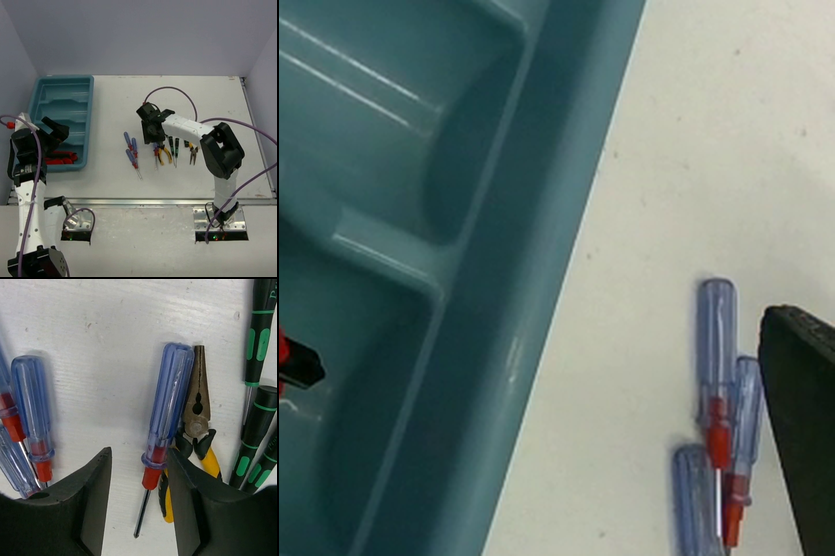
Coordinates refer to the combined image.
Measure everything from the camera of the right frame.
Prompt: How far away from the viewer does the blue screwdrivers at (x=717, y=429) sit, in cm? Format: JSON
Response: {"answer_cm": 44.3}

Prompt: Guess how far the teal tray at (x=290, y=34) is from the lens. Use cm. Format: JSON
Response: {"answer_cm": 31.8}

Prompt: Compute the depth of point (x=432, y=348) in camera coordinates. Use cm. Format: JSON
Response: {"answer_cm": 29.9}

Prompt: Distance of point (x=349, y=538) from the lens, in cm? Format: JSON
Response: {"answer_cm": 28.4}

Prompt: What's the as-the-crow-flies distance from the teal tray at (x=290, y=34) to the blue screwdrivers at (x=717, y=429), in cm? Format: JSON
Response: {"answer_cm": 29.1}

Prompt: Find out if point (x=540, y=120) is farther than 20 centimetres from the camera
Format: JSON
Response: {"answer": true}

